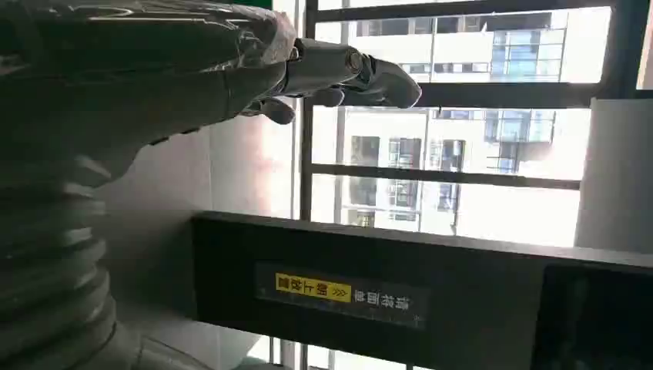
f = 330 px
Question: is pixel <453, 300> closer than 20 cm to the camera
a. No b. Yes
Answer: a

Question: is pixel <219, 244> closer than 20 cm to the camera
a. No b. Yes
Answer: a

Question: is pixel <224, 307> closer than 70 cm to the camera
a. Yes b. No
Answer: a

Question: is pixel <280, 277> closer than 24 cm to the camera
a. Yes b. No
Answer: b

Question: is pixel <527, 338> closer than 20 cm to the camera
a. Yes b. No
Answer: b

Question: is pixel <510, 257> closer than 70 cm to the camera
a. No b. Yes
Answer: b

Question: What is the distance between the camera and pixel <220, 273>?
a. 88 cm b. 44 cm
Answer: b

